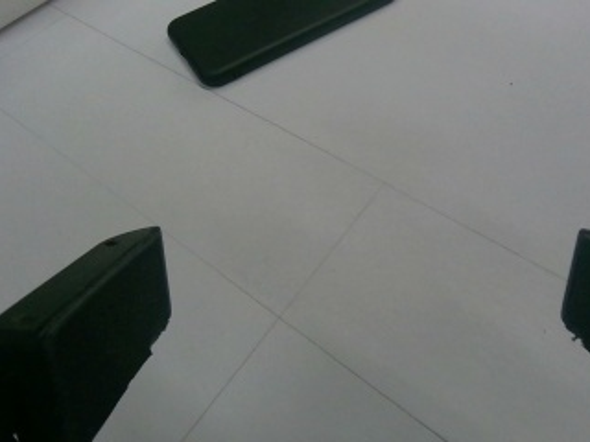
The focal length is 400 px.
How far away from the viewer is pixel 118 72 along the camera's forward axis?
11.73 inches

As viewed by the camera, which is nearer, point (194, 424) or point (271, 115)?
point (194, 424)

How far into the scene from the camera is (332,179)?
22.8cm

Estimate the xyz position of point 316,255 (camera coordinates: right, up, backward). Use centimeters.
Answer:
(1.1, -1.8, -20.7)

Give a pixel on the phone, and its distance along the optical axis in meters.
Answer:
(273, 32), 0.282 meters

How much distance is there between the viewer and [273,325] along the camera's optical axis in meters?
0.193

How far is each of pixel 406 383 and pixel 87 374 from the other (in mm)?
140

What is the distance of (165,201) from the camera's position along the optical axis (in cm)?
23.8

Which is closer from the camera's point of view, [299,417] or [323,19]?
[299,417]

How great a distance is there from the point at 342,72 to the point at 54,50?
0.223 meters

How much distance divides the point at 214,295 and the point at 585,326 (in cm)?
16.1

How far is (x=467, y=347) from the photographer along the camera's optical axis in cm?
17.4

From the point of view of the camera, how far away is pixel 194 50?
284mm

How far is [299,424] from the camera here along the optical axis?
0.560ft

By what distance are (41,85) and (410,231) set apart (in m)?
0.280

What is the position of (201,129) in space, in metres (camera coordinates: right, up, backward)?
(-0.058, 0.058, -0.260)

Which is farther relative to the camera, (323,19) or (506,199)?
(323,19)

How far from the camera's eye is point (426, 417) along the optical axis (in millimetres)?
163
